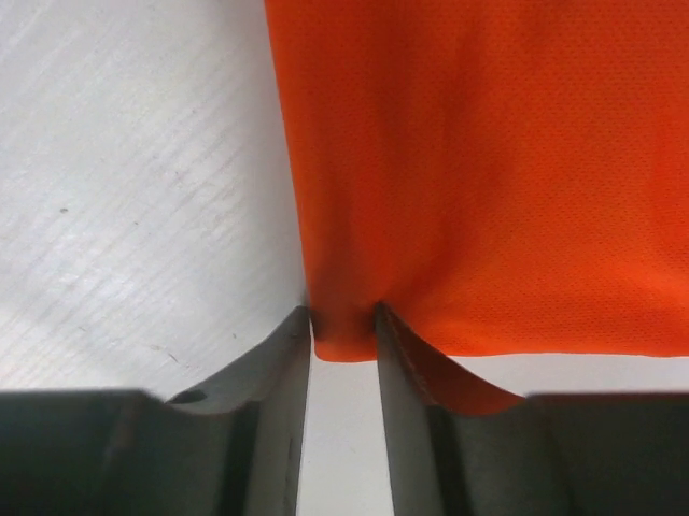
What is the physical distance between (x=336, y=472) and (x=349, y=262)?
0.125 metres

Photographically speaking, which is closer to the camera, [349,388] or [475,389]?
[475,389]

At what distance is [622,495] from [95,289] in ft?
0.486

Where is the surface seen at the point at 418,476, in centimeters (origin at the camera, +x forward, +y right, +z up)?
(6.1, 1.1, -3.1)

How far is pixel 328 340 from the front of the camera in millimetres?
149

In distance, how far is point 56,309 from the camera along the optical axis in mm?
138

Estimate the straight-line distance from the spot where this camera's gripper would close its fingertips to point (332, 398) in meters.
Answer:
0.047

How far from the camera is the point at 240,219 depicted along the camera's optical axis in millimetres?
129

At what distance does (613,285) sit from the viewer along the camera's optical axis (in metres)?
0.136

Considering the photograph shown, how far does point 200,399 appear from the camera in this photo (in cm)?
7.1

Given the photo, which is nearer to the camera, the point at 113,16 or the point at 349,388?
the point at 113,16

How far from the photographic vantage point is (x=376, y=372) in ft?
0.556

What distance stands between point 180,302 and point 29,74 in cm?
7.6

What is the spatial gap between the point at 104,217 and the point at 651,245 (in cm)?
16.9

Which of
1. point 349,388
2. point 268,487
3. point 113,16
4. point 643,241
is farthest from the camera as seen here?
point 349,388

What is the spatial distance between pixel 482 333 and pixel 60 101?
144 mm

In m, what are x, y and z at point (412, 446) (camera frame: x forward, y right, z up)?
(0.064, 0.010, -0.028)

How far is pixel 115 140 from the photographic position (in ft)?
0.372

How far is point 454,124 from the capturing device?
0.374ft

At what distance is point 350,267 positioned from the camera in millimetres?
133

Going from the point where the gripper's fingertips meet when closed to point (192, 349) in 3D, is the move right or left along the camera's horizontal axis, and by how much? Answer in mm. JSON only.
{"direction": "left", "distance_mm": 55}

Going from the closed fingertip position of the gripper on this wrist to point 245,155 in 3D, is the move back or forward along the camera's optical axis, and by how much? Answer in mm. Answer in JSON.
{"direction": "back", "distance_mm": 30}

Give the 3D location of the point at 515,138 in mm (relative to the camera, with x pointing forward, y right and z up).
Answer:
(115, 47, 35)

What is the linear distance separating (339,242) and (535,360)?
0.348 feet

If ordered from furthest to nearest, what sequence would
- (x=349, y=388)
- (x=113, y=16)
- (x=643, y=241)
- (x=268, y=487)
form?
1. (x=349, y=388)
2. (x=643, y=241)
3. (x=113, y=16)
4. (x=268, y=487)

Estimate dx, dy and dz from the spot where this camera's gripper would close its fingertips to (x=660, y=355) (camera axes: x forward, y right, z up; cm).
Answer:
(0.4, 11.8, -1.6)

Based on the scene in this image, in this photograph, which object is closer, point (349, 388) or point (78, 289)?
point (78, 289)
